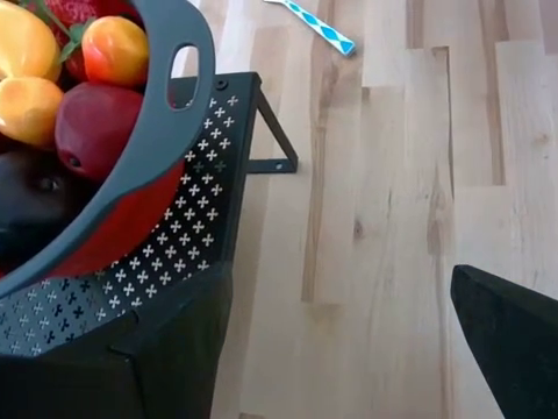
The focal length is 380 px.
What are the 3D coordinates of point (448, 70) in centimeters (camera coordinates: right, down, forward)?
(16.9, -13.9, 36.3)

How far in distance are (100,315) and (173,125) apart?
143 millimetres

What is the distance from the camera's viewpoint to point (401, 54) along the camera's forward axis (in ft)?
1.263

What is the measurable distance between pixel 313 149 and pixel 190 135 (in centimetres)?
23.8

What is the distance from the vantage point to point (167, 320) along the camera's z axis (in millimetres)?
72

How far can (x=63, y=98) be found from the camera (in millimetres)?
170

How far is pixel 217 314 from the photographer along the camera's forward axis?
9.5 centimetres

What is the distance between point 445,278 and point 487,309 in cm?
23.9

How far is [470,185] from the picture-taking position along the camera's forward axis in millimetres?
321

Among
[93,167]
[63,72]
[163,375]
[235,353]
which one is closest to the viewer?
[163,375]

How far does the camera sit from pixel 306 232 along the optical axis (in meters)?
0.354

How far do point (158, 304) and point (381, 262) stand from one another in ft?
0.890

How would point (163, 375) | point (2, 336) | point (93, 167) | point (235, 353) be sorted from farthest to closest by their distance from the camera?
point (235, 353) → point (2, 336) → point (93, 167) → point (163, 375)

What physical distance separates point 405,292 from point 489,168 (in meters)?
0.135

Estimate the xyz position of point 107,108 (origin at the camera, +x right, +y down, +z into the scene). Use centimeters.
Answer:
(-7.4, -4.3, 16.8)

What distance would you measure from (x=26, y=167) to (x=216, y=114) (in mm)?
118

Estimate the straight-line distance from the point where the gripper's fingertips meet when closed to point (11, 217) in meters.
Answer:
0.141

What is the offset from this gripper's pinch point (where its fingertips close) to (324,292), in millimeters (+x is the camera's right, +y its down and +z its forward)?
(22, 54, 222)

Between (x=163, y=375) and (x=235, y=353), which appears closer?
(x=163, y=375)

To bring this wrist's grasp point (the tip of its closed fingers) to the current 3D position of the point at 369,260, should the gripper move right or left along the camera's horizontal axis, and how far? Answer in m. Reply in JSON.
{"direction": "right", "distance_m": 0.061}

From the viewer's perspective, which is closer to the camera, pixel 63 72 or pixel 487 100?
pixel 63 72

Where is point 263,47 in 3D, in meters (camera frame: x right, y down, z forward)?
(-0.018, -0.190, 0.444)

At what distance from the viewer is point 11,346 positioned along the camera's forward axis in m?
0.267

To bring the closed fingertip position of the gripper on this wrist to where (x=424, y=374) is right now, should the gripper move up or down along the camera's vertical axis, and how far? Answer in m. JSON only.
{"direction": "down", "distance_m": 0.110}

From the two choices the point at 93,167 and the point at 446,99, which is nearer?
the point at 93,167

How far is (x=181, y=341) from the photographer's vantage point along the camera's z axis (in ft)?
0.249

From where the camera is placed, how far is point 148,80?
0.168 meters
